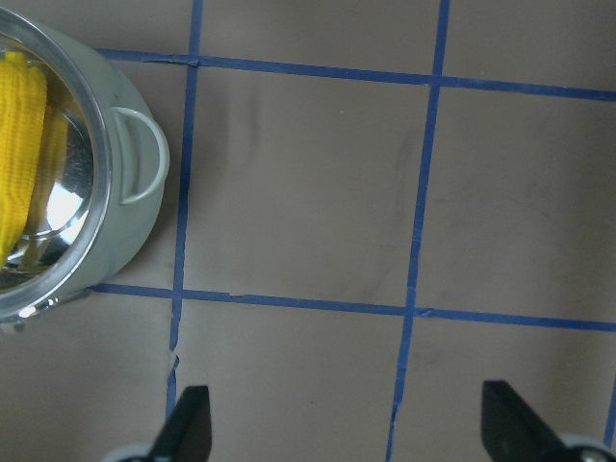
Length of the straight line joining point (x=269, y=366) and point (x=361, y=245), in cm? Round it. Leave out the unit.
16
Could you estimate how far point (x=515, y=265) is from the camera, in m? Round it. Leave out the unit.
0.46
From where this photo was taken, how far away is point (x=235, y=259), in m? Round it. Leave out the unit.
0.46
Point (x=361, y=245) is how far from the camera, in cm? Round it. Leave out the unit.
46
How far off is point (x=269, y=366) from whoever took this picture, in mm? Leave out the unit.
474
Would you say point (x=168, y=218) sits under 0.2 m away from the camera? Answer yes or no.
No.
